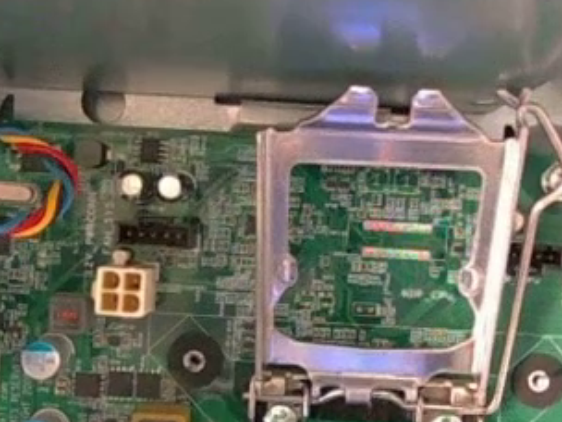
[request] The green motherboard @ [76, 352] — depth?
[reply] 15.8 cm
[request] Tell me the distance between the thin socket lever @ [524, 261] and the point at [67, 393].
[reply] 10.0 cm
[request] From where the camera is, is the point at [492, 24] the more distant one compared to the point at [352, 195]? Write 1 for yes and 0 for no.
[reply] 0
